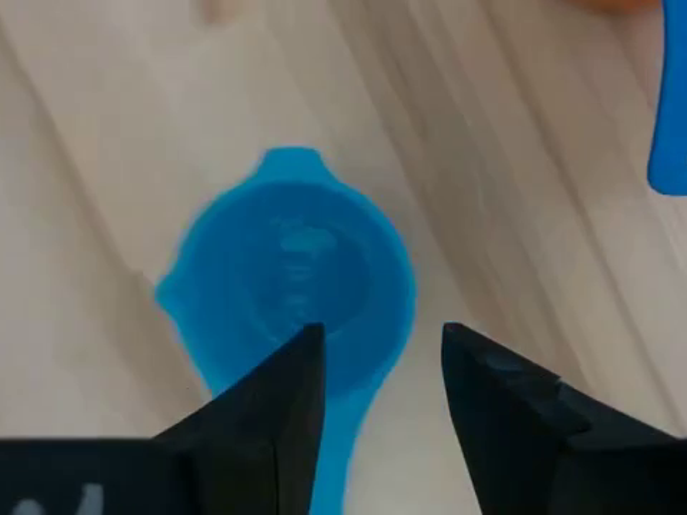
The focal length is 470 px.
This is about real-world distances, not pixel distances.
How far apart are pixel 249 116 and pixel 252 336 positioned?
81mm

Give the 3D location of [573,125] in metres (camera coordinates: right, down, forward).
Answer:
(0.081, -0.047, 0.162)

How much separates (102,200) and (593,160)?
0.600ft

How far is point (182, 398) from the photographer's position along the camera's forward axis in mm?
184

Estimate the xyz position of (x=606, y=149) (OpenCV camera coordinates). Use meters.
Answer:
(0.092, -0.038, 0.162)

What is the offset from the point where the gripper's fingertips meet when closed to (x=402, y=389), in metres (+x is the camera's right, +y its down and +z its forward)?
(0.012, 0.031, 0.067)

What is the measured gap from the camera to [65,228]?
0.598 feet

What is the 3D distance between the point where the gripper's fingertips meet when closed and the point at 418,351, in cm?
6.9

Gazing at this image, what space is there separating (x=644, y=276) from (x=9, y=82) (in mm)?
249

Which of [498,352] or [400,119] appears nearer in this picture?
[498,352]

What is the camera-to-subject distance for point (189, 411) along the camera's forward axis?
0.184 metres

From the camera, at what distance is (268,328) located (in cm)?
14.9

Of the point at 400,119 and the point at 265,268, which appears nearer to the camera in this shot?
the point at 265,268

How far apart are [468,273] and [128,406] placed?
144 millimetres

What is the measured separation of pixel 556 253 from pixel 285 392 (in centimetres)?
13.1

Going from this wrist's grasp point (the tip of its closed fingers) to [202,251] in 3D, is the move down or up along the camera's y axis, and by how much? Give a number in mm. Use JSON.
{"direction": "up", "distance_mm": 21}

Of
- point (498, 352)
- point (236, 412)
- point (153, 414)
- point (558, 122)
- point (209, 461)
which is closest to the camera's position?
point (209, 461)

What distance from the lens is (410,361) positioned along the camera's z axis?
0.175m

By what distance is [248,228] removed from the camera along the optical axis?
0.143 meters

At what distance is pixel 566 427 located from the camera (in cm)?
6.1

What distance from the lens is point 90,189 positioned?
0.180m

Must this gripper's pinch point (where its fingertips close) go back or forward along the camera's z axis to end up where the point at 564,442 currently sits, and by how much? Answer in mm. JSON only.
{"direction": "back", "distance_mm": 50}

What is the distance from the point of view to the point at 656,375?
167 millimetres

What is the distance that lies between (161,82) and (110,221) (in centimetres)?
5.6

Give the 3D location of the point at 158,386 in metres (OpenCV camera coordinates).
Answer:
(-0.074, 0.052, 0.185)

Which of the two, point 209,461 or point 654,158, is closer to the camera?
point 209,461

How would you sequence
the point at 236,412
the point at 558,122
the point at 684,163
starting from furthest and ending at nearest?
the point at 558,122 > the point at 684,163 > the point at 236,412
